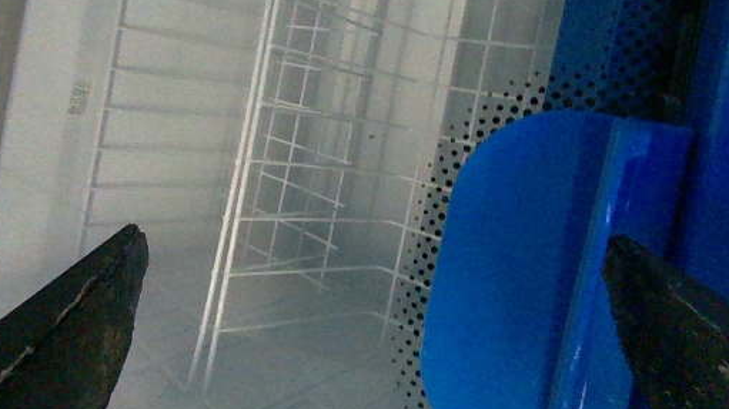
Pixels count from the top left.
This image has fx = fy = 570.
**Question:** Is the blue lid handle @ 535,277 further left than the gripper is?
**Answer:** No.

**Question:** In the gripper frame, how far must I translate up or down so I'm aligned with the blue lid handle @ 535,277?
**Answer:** Should be 1.0cm down.

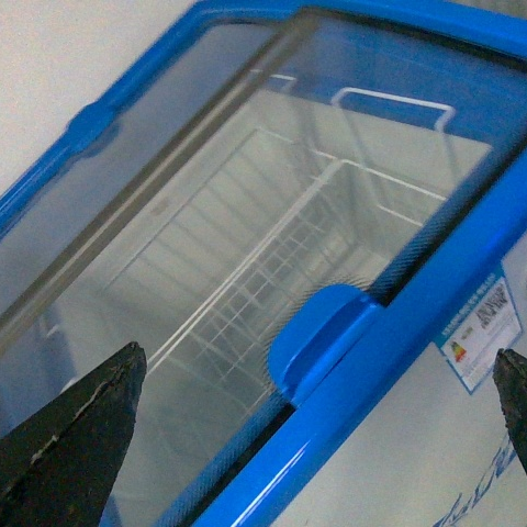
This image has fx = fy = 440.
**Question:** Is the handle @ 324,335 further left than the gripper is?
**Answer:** No.

